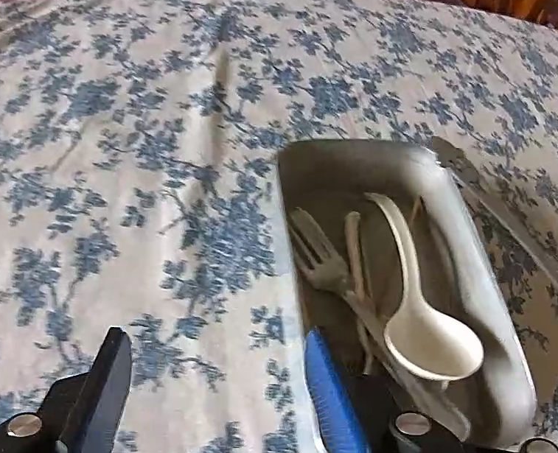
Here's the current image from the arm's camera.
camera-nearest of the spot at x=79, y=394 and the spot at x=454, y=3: the spot at x=79, y=394
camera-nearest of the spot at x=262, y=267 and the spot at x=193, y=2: the spot at x=262, y=267
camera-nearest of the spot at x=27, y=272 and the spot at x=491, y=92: the spot at x=27, y=272
